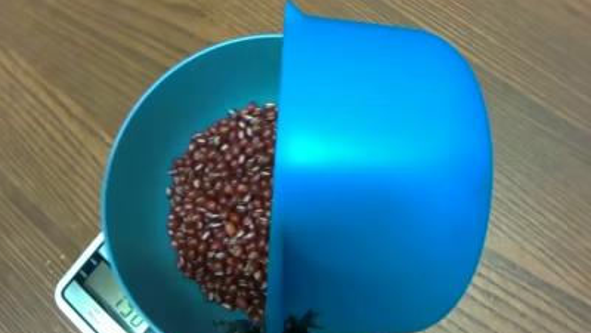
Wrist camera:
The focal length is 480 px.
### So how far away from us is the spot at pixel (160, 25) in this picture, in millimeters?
~370 mm

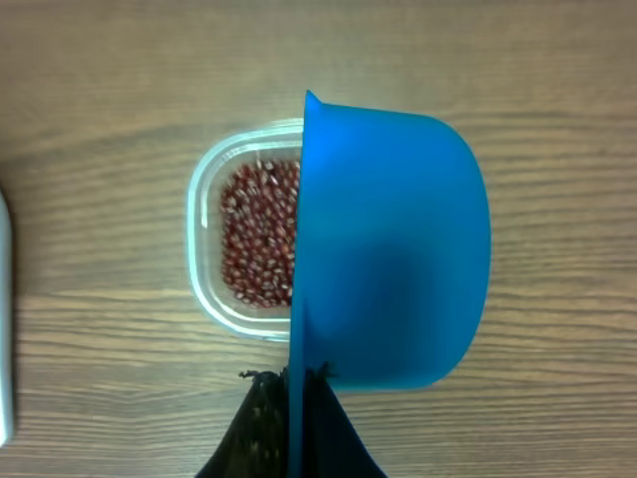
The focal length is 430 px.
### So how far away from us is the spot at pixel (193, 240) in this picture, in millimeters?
~231 mm

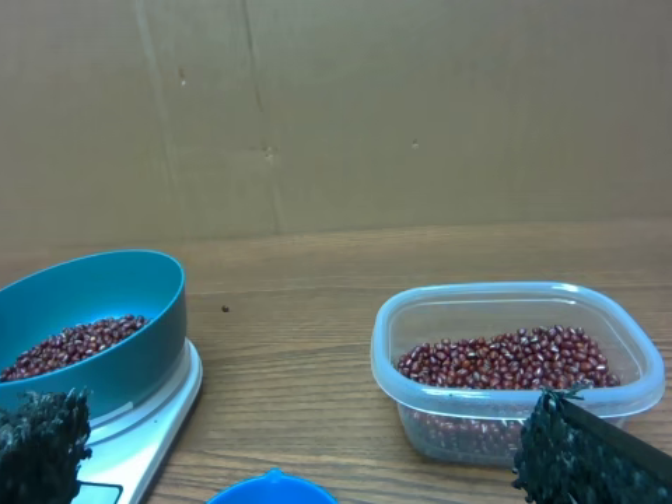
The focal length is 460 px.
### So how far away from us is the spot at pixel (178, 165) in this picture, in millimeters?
~626 mm

